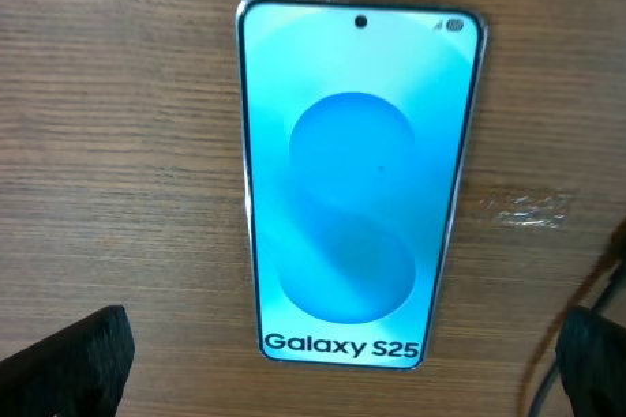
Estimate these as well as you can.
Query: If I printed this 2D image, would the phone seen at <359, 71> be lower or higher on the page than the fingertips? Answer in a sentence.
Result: In the 2D image, the phone seen at <359, 71> appears higher than the fingertips.
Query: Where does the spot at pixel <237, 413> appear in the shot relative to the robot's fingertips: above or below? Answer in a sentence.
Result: In the shot, the spot at pixel <237, 413> is below the robot's fingertips.
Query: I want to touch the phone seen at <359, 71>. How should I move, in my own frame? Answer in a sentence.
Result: The three-part move needed to put the fingertips on the phone seen at <359, 71> is 0.1 inches to the right, 1.6 inches up and 2.4 inches forward.
